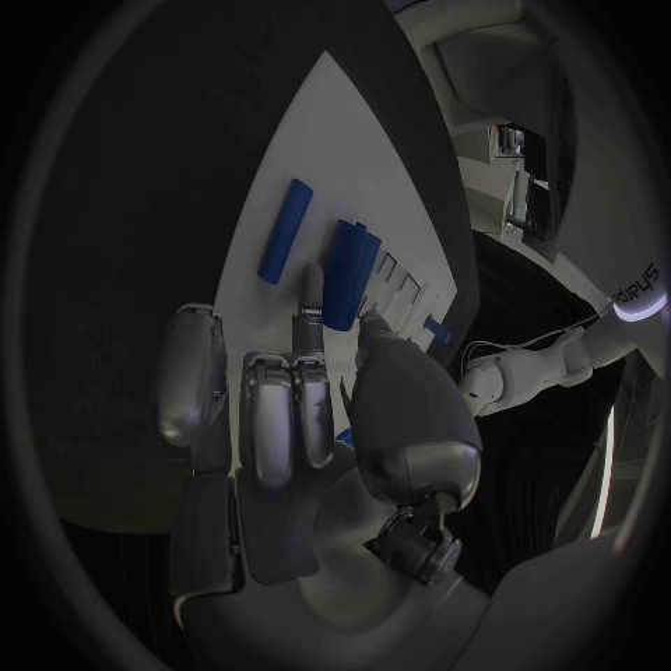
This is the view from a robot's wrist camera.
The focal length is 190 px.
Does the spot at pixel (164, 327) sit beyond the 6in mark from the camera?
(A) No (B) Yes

A

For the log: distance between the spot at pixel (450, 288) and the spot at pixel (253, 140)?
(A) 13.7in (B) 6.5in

A

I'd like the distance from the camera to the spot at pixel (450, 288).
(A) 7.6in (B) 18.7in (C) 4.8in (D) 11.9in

D

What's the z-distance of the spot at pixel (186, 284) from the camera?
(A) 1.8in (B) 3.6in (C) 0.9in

B

